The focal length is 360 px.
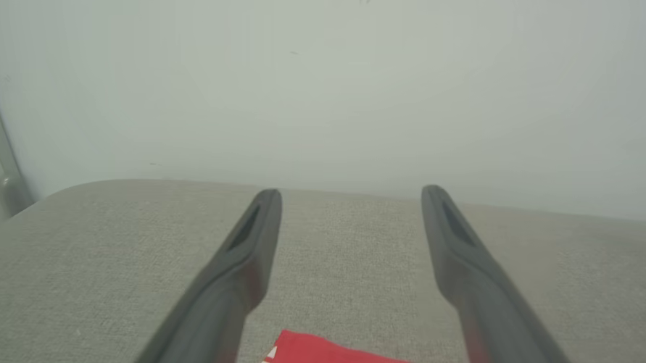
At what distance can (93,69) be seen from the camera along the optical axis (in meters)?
0.654

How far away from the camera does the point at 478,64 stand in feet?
1.824

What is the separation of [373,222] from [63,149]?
656mm

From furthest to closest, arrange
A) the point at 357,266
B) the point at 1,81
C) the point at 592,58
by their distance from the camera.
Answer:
the point at 1,81
the point at 592,58
the point at 357,266

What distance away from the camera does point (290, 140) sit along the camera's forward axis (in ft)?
2.180

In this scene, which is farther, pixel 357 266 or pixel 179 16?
pixel 179 16

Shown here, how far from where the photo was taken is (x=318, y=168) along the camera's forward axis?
68.3cm

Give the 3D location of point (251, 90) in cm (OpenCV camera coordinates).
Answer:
(-12.2, -15.9, 63.2)

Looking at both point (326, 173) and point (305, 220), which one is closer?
point (305, 220)

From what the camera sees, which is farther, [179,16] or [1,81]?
[1,81]

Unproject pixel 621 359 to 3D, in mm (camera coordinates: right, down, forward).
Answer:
(241, 146, 257)

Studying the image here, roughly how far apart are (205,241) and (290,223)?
0.092 m

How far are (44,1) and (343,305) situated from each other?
0.682 m

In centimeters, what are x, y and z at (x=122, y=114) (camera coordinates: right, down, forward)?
(-36.1, -12.4, 68.9)

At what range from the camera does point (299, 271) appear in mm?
352

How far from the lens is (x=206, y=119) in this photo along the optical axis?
670 millimetres

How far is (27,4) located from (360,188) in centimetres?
63.7

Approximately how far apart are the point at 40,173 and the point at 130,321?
655 mm

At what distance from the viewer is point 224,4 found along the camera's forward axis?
57.1 centimetres

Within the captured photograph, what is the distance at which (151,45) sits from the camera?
0.619m

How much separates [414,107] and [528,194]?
295mm

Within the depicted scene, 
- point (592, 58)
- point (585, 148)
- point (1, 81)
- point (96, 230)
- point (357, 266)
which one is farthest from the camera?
point (1, 81)

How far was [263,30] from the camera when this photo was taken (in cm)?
58.2
